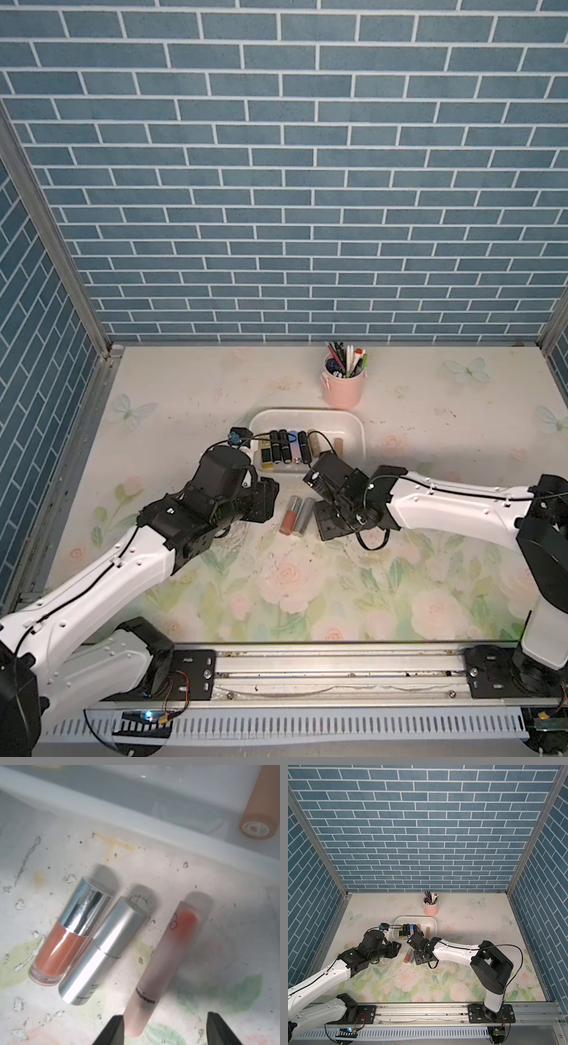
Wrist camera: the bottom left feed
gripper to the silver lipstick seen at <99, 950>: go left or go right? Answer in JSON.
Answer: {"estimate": "left"}
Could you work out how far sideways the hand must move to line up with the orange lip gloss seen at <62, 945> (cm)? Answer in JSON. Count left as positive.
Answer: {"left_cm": 6.7}
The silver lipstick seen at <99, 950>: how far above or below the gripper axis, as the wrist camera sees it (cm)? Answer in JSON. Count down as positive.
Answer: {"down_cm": -2.3}
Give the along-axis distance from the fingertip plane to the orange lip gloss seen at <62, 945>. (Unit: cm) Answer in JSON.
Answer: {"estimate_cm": 3.4}
